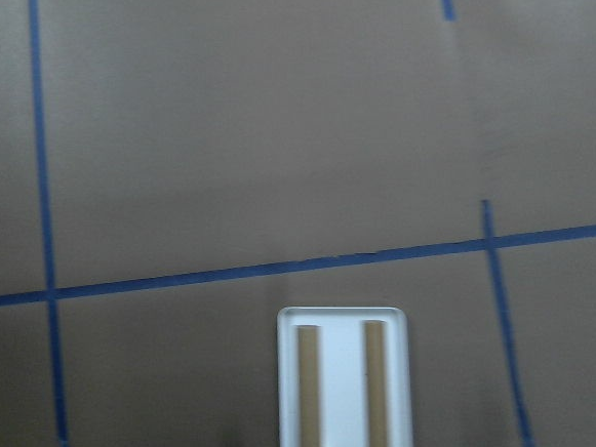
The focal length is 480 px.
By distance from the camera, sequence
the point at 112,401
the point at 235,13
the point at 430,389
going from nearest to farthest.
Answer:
the point at 430,389 → the point at 112,401 → the point at 235,13

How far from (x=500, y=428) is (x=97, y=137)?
1.464 feet

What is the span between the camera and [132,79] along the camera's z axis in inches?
18.36

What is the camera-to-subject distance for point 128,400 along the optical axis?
0.430 m

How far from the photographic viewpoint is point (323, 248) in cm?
42.6

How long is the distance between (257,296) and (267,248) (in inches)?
1.73

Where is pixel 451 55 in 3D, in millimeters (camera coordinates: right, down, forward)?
(140, -152, 433)

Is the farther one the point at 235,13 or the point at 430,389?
the point at 235,13

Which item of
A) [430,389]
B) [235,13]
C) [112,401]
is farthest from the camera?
[235,13]

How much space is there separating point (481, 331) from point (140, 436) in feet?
1.030

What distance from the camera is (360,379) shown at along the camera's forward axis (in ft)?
1.337

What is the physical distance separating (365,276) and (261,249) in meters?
0.097

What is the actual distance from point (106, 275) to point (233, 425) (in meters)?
0.180

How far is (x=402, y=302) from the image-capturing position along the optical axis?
0.413 m

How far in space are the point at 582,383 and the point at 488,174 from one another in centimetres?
19.1

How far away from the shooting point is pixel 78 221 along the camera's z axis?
456mm

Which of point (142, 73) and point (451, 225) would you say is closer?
point (451, 225)

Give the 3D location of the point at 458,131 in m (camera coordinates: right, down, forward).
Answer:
(0.143, -0.082, 0.425)

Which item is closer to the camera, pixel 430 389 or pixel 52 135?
pixel 430 389

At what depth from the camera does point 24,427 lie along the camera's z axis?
438mm

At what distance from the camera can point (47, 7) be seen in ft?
1.595

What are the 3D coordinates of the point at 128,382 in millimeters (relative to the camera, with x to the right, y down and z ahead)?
(-153, 145, 432)

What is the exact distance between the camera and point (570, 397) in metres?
0.389
